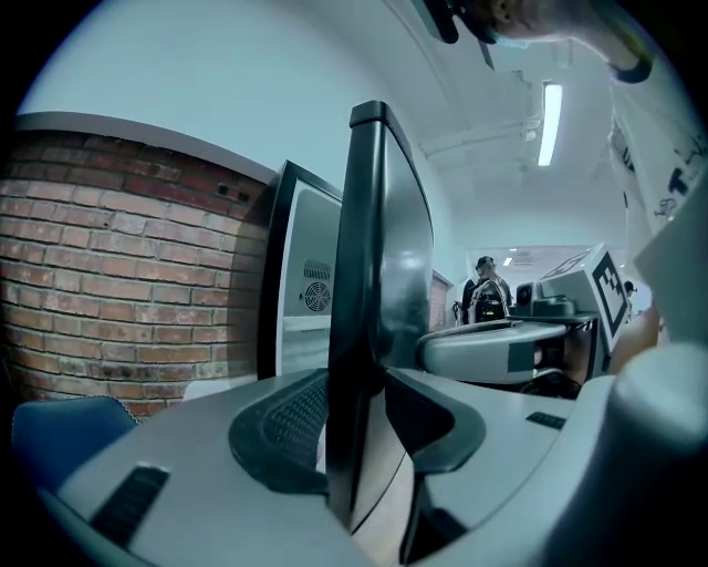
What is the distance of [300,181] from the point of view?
198 mm

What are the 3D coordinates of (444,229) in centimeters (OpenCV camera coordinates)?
(121.3, -76.2, 208.1)

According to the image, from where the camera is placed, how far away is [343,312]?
3.72 inches

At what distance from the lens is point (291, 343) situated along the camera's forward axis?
0.407 metres

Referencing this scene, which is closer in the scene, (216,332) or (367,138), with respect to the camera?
(367,138)

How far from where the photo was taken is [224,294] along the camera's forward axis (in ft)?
1.510

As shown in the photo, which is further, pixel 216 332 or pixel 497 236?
pixel 497 236

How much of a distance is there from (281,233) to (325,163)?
60.6 centimetres

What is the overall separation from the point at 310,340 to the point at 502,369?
17.53 inches

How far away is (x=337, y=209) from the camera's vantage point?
26.0cm

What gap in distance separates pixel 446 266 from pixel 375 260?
244.2 centimetres

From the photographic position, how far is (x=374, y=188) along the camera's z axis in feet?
0.311

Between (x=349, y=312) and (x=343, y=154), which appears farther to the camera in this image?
(x=343, y=154)

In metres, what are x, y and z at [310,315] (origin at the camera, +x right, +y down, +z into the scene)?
(-0.125, 0.082, 0.446)

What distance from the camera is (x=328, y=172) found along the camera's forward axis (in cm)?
60.7

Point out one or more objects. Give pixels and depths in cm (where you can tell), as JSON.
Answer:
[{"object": "brick wall", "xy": [110, 278]}, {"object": "fridge door", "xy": [370, 278], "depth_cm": 9.3}]

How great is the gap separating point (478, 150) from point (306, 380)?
9.402 ft

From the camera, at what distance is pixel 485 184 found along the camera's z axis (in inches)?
84.54
